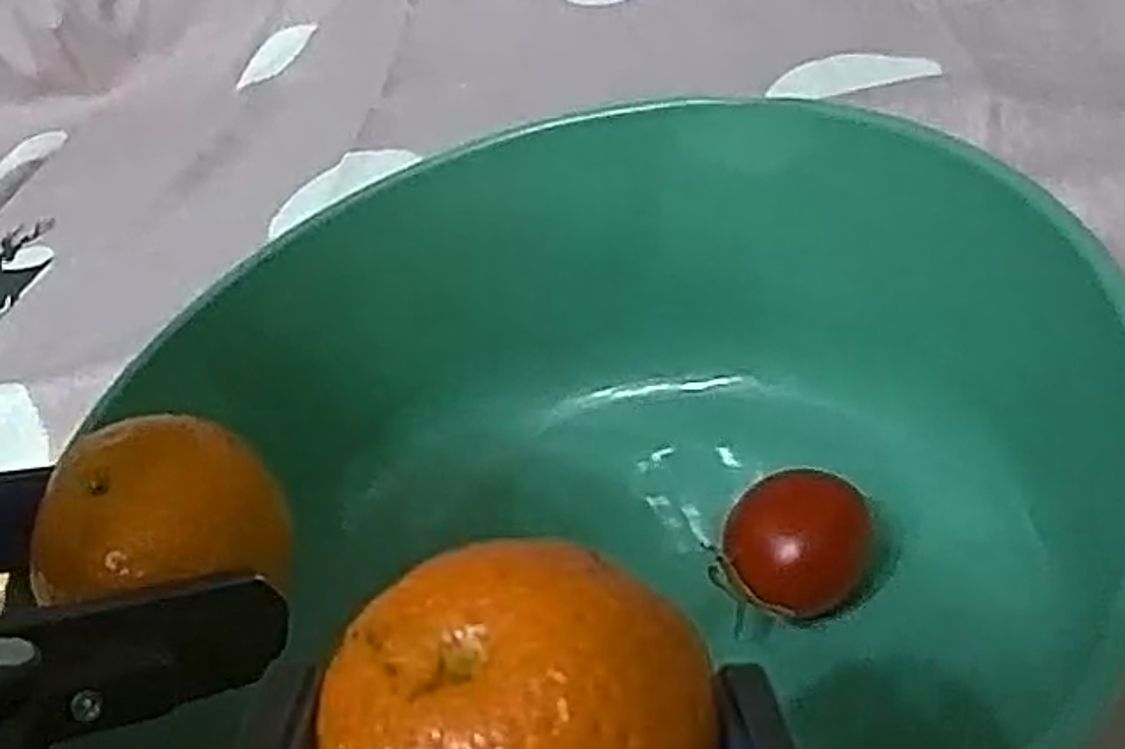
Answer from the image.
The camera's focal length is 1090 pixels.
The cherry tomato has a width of 3.2 cm.
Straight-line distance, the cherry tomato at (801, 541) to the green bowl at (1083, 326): 7.2 cm.
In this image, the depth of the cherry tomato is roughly 20.9 cm.
